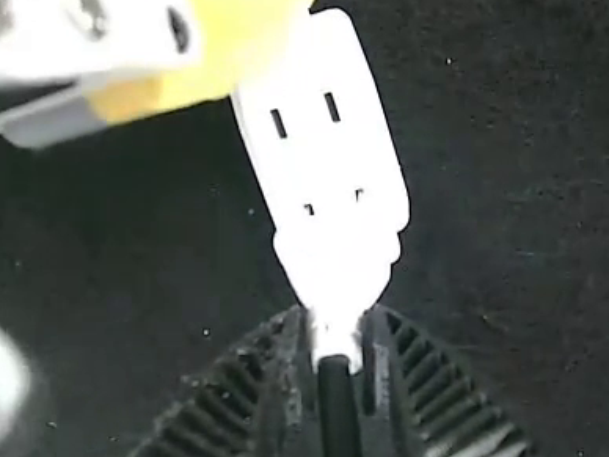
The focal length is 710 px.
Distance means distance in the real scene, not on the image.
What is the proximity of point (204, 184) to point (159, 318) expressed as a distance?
40mm

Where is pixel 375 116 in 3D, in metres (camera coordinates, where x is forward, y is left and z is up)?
(0.146, -0.015, 0.023)

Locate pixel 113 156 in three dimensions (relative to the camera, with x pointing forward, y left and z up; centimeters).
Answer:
(17.6, 4.5, 1.7)

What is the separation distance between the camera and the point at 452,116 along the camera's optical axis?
0.559ft

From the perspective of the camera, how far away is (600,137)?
0.171 m

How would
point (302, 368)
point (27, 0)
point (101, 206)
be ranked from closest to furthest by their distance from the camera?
point (27, 0) → point (302, 368) → point (101, 206)

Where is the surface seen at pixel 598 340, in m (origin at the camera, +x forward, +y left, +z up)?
(0.194, -0.083, -0.031)

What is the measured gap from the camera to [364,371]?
5.08 inches

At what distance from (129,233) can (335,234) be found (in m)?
0.064

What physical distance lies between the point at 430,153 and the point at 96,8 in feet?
0.376

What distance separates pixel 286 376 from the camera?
0.117 metres

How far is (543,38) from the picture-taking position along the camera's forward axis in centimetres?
16.2

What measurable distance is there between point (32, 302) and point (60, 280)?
0.033 feet

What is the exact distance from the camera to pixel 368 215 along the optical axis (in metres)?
0.145

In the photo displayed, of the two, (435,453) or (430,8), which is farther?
(430,8)

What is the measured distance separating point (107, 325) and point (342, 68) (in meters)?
0.097

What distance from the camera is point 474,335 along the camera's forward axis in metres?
0.194

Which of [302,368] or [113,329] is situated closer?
[302,368]

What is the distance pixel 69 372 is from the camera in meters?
0.201

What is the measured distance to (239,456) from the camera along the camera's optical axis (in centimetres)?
9.7

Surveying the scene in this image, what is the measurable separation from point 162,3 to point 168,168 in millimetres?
99

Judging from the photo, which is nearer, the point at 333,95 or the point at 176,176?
the point at 333,95

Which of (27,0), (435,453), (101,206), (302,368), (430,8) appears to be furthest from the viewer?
(101,206)
